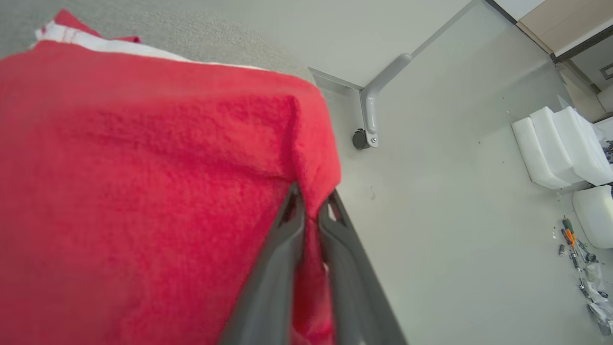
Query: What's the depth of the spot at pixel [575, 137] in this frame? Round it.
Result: 49 in
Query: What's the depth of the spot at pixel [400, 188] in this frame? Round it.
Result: 34 in
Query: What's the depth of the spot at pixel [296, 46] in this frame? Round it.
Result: 26 in
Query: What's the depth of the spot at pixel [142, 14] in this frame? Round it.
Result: 9 in
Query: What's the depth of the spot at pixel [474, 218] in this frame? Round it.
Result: 40 in
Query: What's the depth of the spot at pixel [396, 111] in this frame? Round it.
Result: 38 in
